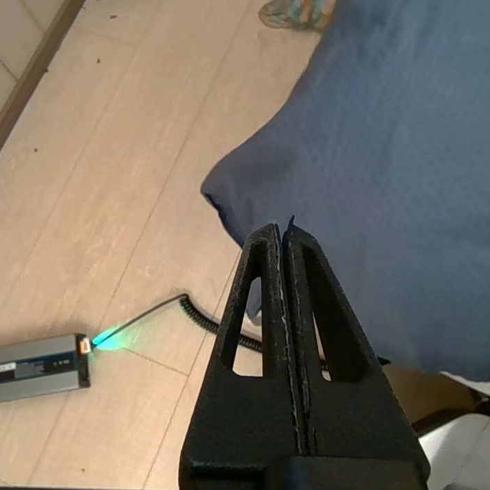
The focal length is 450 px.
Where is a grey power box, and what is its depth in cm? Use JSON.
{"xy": [38, 367], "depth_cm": 103.1}
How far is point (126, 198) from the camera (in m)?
1.217
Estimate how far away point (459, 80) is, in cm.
32.3
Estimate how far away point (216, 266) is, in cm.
113.1
